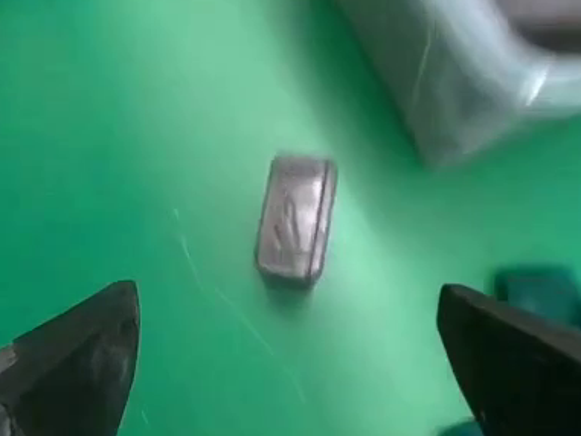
Which is further off, point (220,191) or point (314,180)?
That would be point (220,191).
Between point (507,192) and the small dark grey tin seen at (296,215), which is further from where the shot was taken?
Point (507,192) sits farther back.
Give the 3D distance separating point (507,192) and the small dark grey tin seen at (296,215). Give it in cm. A rough figure will do.
About 16 cm, straight-line.
which is deeper point (232,159) or point (499,70)
Point (232,159) sits farther back.
